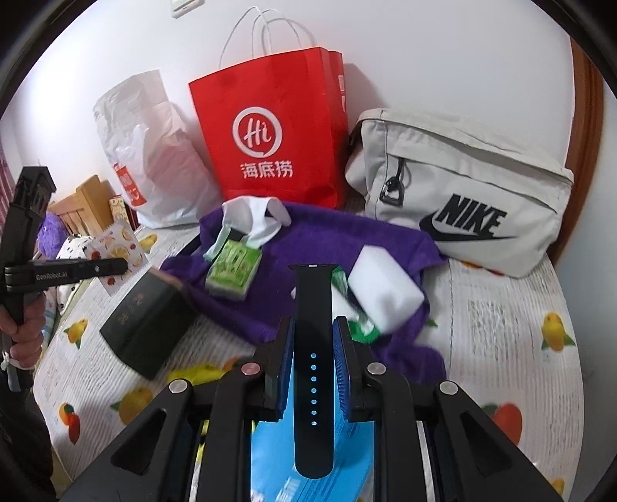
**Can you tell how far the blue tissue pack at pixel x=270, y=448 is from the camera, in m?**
0.122

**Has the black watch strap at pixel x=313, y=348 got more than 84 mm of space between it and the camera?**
Yes.

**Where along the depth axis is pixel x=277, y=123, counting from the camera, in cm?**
29.7

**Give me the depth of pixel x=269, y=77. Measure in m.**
0.249

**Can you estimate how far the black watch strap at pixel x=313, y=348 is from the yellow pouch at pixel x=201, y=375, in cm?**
18.7

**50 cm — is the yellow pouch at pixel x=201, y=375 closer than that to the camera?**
Yes.

